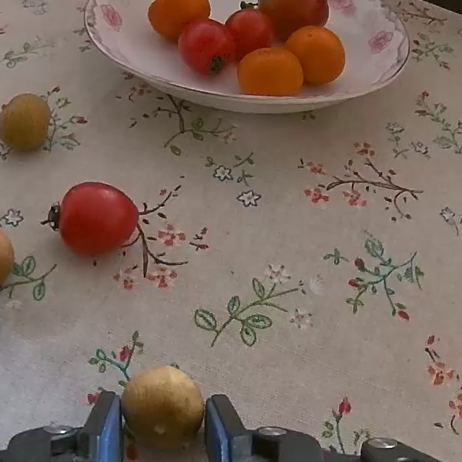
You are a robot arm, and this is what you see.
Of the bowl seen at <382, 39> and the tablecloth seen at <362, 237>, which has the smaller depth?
tablecloth

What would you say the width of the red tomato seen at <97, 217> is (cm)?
3

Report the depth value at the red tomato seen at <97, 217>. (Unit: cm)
19

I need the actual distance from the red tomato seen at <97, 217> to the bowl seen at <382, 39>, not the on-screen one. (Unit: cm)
20

